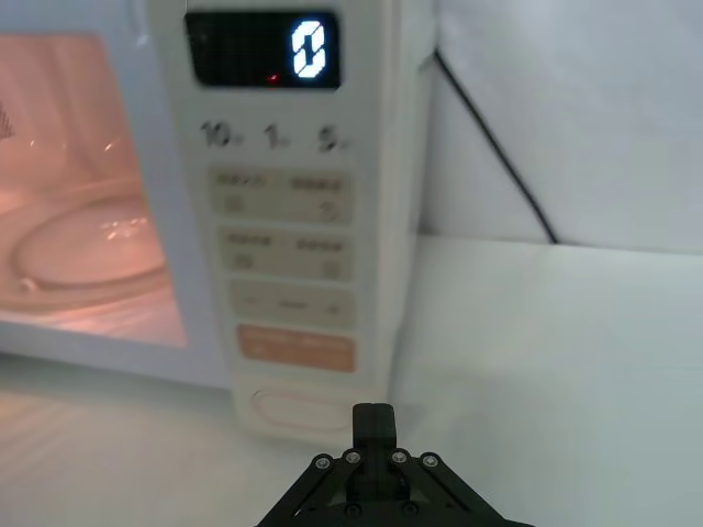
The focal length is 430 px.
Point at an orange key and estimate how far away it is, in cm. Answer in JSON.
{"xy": [298, 347], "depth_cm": 20.8}
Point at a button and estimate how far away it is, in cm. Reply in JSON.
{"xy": [302, 407], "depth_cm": 23.1}
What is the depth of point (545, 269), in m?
0.433
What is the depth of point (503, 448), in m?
0.262
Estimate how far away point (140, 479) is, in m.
0.248
